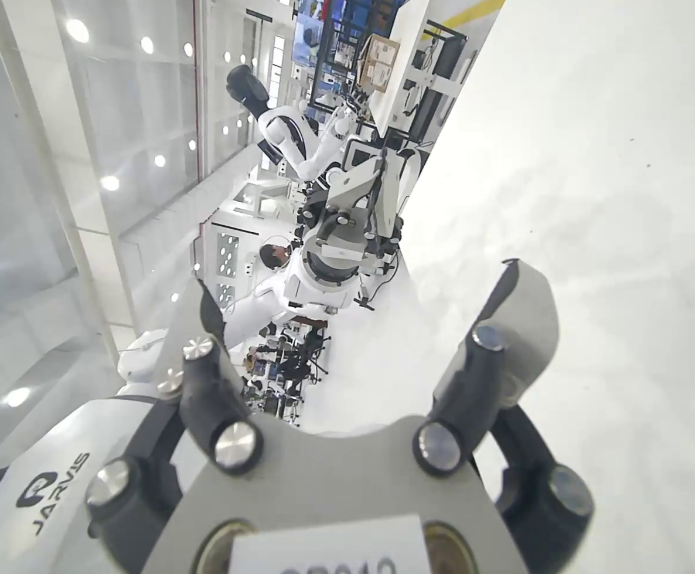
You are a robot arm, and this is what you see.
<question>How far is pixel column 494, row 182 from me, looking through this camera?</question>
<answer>0.32 metres</answer>
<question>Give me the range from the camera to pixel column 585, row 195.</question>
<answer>0.21 metres</answer>
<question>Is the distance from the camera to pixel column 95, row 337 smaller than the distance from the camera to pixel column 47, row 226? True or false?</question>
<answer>False</answer>
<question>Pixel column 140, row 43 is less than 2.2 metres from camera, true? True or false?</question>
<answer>False</answer>
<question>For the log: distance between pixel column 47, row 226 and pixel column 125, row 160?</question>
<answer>1.28 metres</answer>
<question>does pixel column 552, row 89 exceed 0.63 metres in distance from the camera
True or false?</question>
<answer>False</answer>
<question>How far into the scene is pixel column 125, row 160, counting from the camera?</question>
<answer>3.62 metres</answer>
